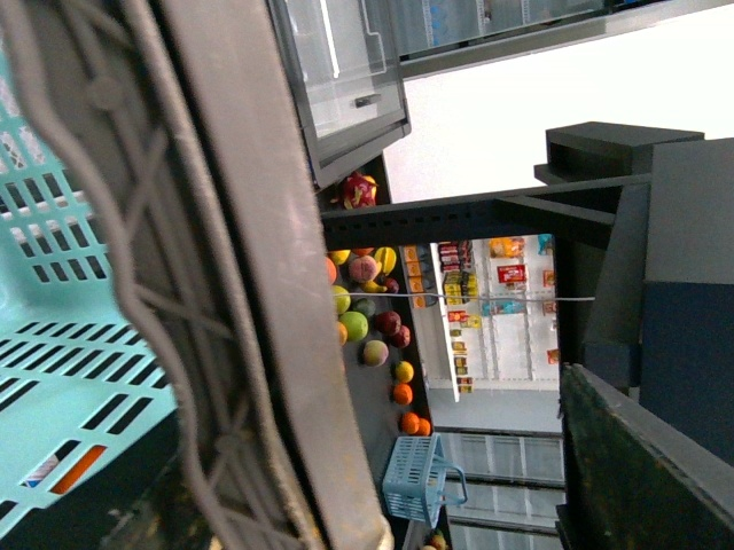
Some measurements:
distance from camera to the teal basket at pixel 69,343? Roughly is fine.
275 millimeters or so.

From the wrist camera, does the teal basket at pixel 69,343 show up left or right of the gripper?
Left, that's it.

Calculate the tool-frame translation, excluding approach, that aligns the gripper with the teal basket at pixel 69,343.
You'd move 188 millimeters left and 101 millimeters down.

